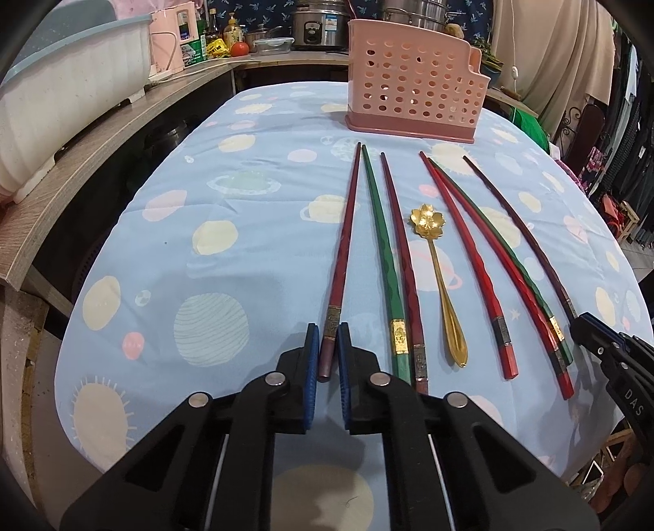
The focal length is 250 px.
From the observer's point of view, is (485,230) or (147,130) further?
(147,130)

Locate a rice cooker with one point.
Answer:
(316, 29)

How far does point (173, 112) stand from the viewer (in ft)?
1.519

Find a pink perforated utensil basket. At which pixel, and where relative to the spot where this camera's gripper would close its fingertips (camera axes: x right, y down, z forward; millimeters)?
(413, 100), offset (104, -235, 115)

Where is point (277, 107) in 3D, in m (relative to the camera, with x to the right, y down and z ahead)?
(-0.080, -0.251, 0.340)

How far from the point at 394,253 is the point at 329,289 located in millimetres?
51

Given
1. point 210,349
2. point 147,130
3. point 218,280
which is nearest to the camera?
point 210,349

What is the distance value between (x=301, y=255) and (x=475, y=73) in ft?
1.008

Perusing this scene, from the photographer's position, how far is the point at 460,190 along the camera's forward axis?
206 mm

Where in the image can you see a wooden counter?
[94, 147]

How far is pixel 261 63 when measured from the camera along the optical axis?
54.9 centimetres

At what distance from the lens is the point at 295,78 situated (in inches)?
26.33

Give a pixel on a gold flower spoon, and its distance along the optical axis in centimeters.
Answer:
[440, 278], 15.1 centimeters

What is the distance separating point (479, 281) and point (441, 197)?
0.090m

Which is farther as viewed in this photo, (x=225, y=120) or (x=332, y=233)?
(x=225, y=120)

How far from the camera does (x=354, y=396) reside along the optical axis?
7.4 centimetres

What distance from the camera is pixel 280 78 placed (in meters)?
0.665

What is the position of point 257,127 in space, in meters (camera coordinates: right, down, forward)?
(-0.093, -0.181, 0.287)

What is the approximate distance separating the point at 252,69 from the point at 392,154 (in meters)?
0.730

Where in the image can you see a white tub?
[61, 94]

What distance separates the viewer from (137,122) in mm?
207

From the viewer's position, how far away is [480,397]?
104 millimetres
